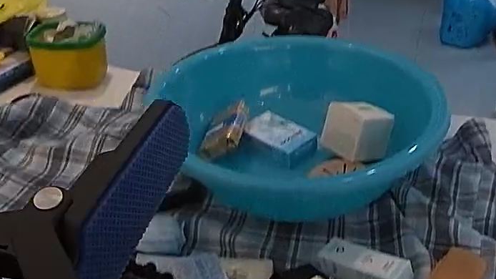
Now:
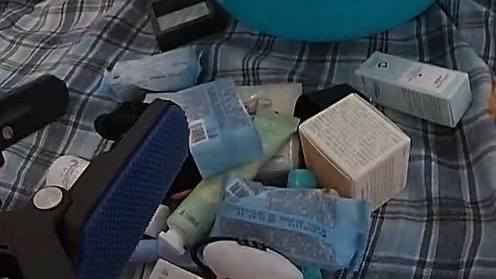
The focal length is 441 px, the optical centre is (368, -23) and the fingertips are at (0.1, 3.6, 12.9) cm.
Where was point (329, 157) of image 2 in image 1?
out of view
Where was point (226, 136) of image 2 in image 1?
out of view
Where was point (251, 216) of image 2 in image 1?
out of view
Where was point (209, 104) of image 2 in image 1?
[198, 275]
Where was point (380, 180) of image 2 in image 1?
out of view
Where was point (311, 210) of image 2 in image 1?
out of view
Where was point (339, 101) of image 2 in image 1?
out of view
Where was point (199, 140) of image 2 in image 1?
out of view
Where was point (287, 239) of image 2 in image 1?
out of view
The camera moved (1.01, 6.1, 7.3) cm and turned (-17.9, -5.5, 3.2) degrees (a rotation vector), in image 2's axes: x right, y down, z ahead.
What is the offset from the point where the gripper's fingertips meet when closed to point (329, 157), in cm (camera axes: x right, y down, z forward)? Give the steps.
Match in image 1: out of view, so can't triangulate
Depth by eye ≈ 22.2 cm
Right of the camera ≈ -2.1 cm
Down from the camera ≈ 9.7 cm
From the fingertips = (right, down, depth) - fingertips = (-2.1, 9.7, 22.2) - (0.1, 3.6, 12.9) = (-2.2, 6.1, 9.3) cm
Is that point where the fingertips would close? no
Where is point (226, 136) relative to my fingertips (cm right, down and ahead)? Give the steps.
Match in image 1: out of view, so can't triangulate
Depth by eye ≈ 22.8 cm
Right of the camera ≈ -8.0 cm
Down from the camera ≈ 9.0 cm
From the fingertips = (right, down, depth) - fingertips = (-8.0, 9.0, 22.8) - (0.1, 3.6, 12.9) = (-8.1, 5.4, 9.9) cm
Is that point where the fingertips would close? no
